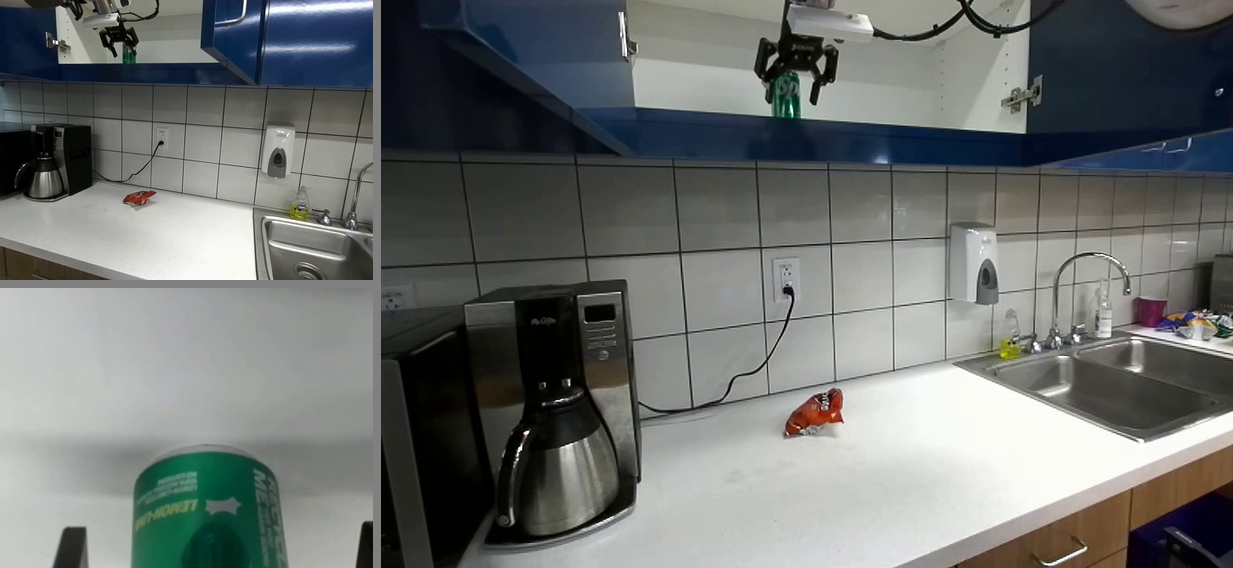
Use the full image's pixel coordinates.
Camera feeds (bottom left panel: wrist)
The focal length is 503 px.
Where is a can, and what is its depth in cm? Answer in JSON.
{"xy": [206, 539], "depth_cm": 17.4}
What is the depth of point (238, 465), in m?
0.189
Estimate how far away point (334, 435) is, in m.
0.180
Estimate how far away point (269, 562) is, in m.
0.175
